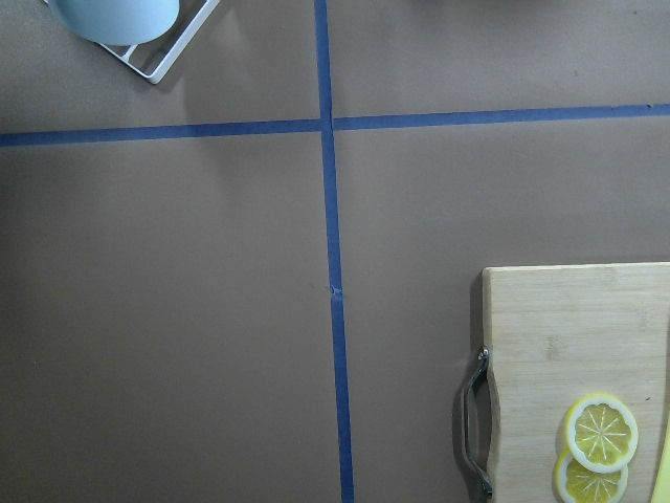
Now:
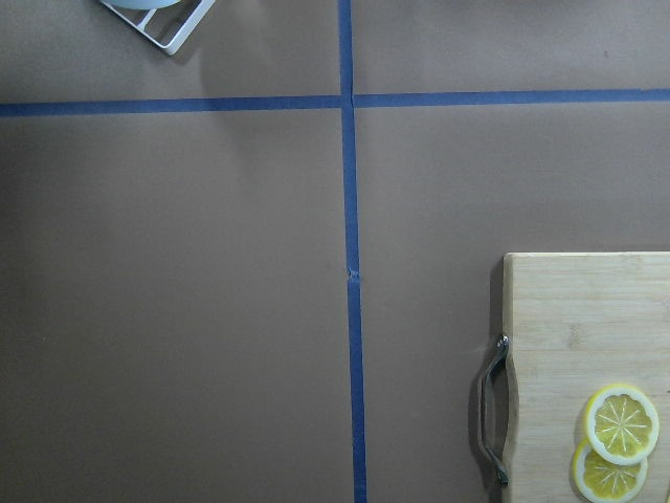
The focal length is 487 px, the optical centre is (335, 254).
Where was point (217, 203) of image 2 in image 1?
[202, 226]
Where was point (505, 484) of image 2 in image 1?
[489, 495]
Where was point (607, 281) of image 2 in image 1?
[583, 293]
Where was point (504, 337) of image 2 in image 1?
[484, 350]
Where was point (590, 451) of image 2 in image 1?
[572, 460]
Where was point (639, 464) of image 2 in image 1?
[619, 472]
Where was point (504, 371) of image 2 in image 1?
[485, 383]
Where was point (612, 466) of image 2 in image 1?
[594, 475]
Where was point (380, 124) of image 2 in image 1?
[359, 145]
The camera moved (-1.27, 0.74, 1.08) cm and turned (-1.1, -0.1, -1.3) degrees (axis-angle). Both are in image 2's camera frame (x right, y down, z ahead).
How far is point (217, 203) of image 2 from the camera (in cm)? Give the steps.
Match in image 1: (202, 226)
Lens distortion: small
Without the rotation = (202, 226) rotated by (1.1, 0.1, 1.3) degrees = (204, 214)
Parallax in x = 204 - 217 = -13 px
Pixels from centre = 204 - 335 = -131 px
Depth = (focal length * move right - pixels from centre * move ahead) / parallax = (487 * (-1.27) - (-131) * 1.08) / (-13) = (-618.49 - (-141.48)) / (-13) = -477.01 / (-13) = 36.7 cm
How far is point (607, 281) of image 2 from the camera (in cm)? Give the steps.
Match in image 1: (583, 293)
Lens distortion: small
Without the rotation = (583, 293) rotated by (1.1, 0.1, 1.3) degrees = (583, 289)
Parallax in x = 583 - 607 = -24 px
Pixels from centre = 583 - 335 = 248 px
Depth = (focal length * move right - pixels from centre * move ahead) / parallax = (487 * (-1.27) - 248 * 1.08) / (-24) = (-618.49 - 267.84) / (-24) = -886.33 / (-24) = 36.9 cm
